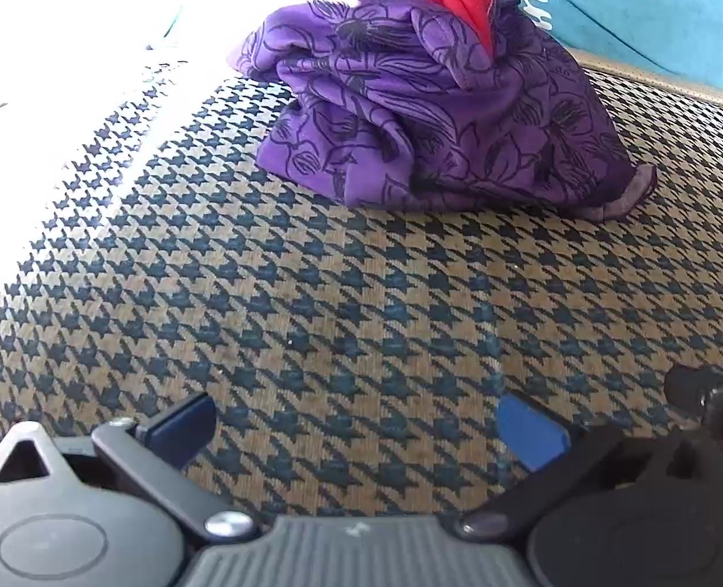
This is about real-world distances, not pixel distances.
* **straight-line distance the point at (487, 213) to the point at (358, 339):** 15.1 cm.
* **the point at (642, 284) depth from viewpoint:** 29.1 cm.
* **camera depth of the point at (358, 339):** 26.9 cm.
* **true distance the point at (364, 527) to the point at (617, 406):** 24.2 cm.
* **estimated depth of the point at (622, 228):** 32.5 cm.
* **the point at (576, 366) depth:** 25.4 cm.
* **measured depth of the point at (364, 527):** 6.0 cm.
